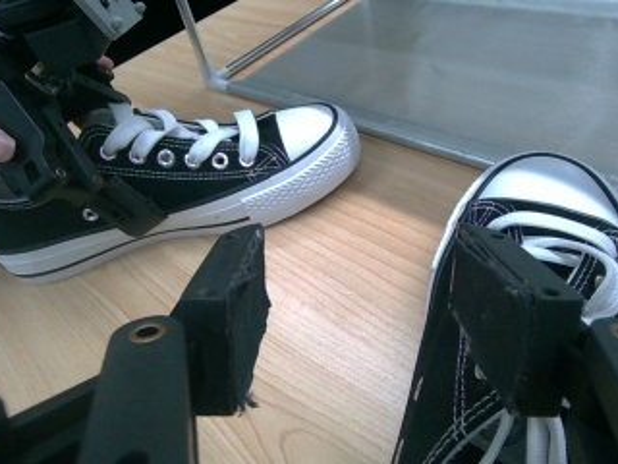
Is the separation between the spot at pixel (294,113) and the camera under 40 cm? Write 1 for yes and 0 for no.
1

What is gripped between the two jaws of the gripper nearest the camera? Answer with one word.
Nothing

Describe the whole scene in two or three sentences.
Two black sneakers with white laces and white toe caps sit on a light wood-grain surface, with a grey sheet and metal bars behind them. Dark gripper jaws are in the foreground, one of them in front of the sneaker on the right. More dark mechanical parts are by the sneaker on the left, with a bit of someone's fingers visible.

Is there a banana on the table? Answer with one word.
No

Estimate the distance between the camera and the spot at pixel (277,145). Round it. Use a full sentence.
The picture puts the spot at pixel (277,145) at a depth of 26 cm.

Which is closer to the camera if you compare the spot at pixel (277,82) and the point @ (514,68)? Use a full sentence.
For the spot at pixel (277,82) versus the point @ (514,68), closer to the camera is the point @ (514,68).

